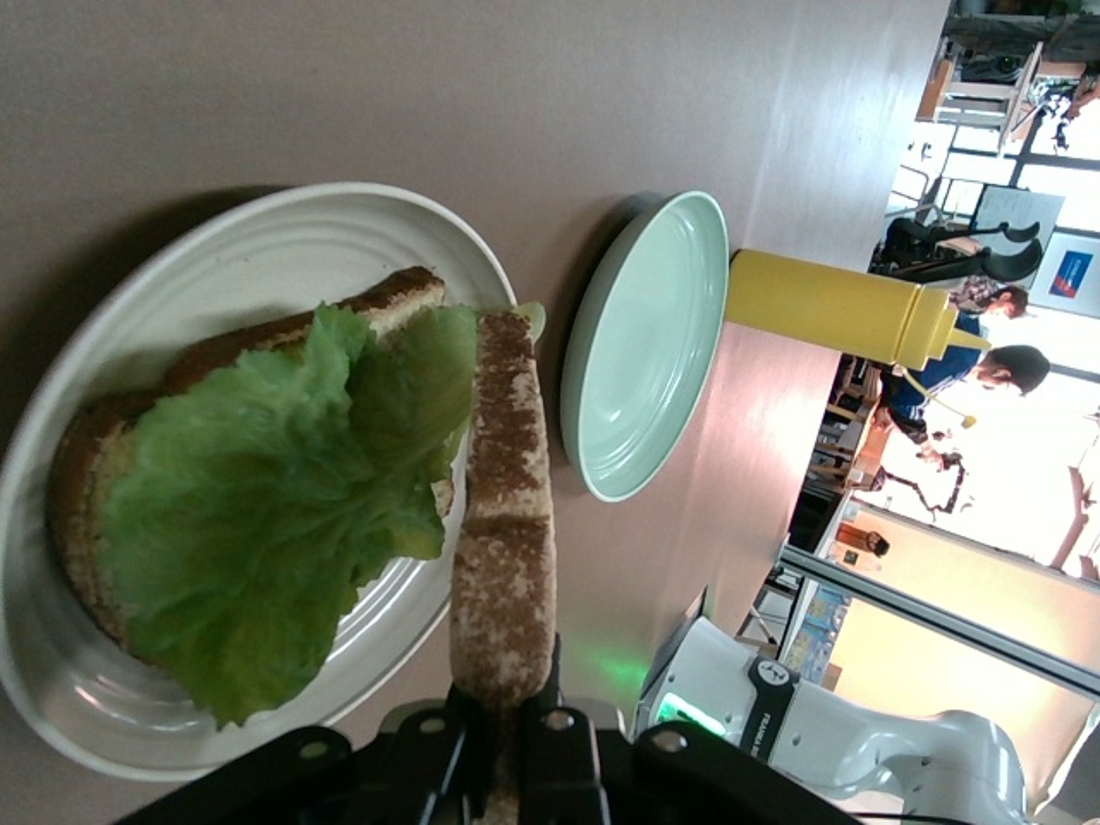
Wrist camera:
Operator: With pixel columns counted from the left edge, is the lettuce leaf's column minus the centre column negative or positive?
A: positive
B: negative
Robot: B: negative
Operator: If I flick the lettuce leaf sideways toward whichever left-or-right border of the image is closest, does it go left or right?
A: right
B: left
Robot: B: left
